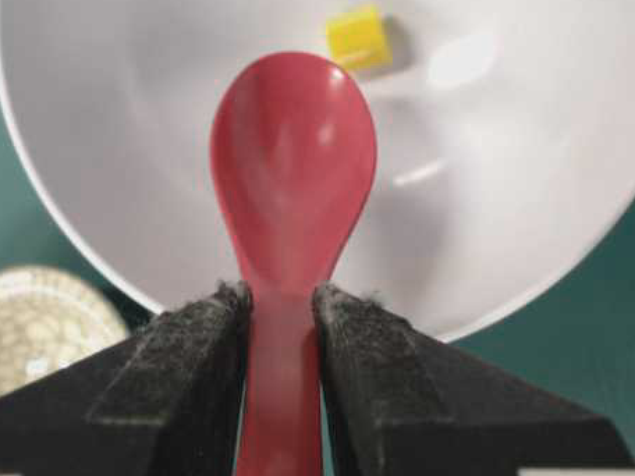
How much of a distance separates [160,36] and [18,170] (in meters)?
0.071

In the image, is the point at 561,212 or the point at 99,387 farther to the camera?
the point at 561,212

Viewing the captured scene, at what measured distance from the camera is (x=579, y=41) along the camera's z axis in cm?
22.2

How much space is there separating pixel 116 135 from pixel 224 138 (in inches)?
2.07

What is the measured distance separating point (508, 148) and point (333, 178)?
64mm

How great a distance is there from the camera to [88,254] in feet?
0.678

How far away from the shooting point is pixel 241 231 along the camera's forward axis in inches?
6.61

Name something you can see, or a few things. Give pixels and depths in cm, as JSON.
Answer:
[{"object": "bowl", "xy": [554, 134], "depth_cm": 21.9}, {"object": "spoon", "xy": [294, 160], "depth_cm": 18.8}, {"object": "block", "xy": [358, 35], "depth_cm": 23.5}]

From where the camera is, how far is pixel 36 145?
211mm

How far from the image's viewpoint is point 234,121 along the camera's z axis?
0.633ft

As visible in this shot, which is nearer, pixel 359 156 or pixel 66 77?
pixel 359 156

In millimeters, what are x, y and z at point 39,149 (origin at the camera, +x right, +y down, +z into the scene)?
(-65, -21, 212)

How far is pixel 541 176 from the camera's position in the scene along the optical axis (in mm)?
216

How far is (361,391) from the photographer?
0.314 feet

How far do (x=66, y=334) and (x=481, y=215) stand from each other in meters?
0.119

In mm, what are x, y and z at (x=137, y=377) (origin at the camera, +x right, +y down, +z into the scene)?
(-20, 15, 99)

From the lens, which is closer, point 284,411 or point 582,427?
point 582,427

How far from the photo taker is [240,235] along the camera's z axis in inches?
6.56
